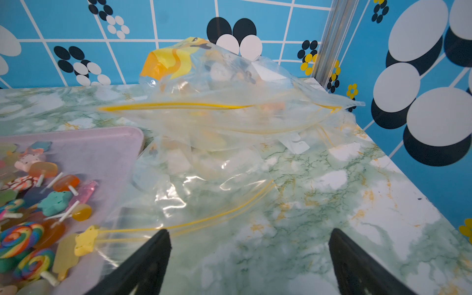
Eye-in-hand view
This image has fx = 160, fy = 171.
**Question:** What's the approach distance from the fingertips to the lilac tray located at (x=97, y=154) in millimeters?
**Answer:** 129 mm from the fingertips.

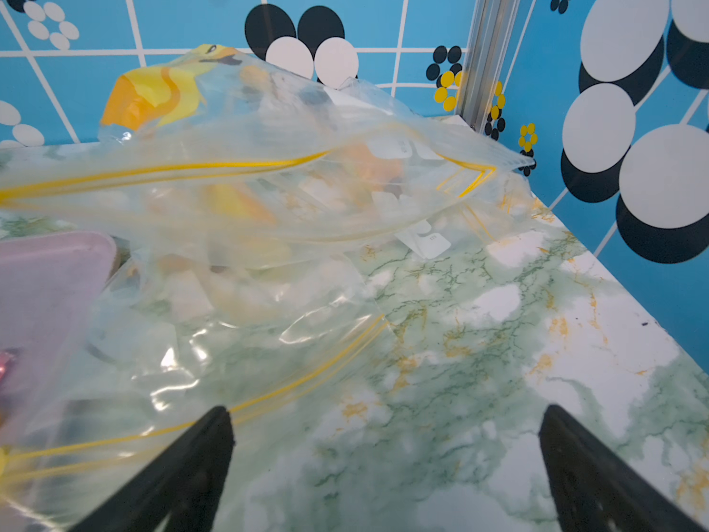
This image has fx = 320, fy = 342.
**Question:** What's the approach distance from the fingertips to the ziploc bag located at (x=265, y=348) in millimeters?
**Answer:** 83 mm from the fingertips.

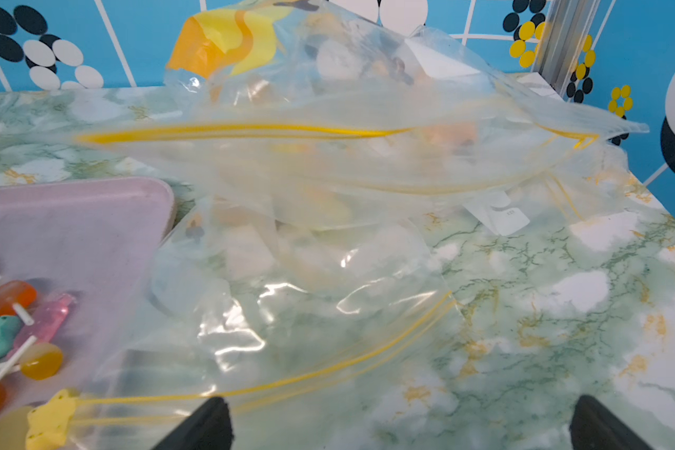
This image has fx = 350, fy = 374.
**Question:** What's the approach distance from the fingertips to the lilac tray located at (x=74, y=236) in millimeters?
**Answer:** 129 mm from the fingertips.

